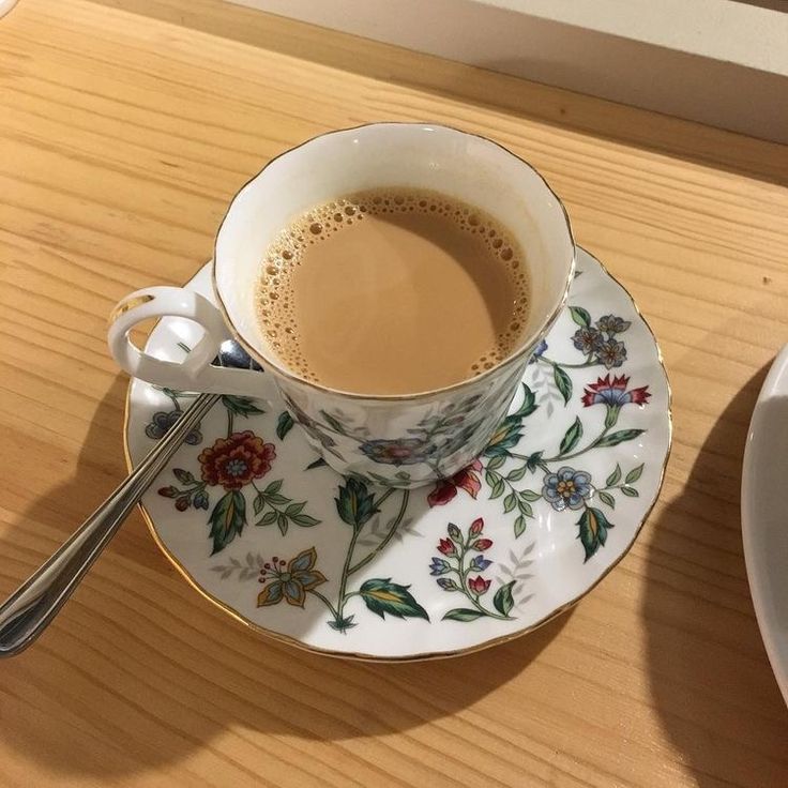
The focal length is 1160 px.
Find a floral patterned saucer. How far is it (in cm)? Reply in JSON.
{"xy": [425, 533], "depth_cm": 28.5}
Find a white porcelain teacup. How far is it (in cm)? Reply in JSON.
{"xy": [352, 415], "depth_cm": 25.9}
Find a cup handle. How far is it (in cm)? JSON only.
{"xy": [195, 358], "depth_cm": 27.5}
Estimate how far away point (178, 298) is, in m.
0.264
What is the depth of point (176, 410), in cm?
30.3
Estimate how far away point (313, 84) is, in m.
0.393
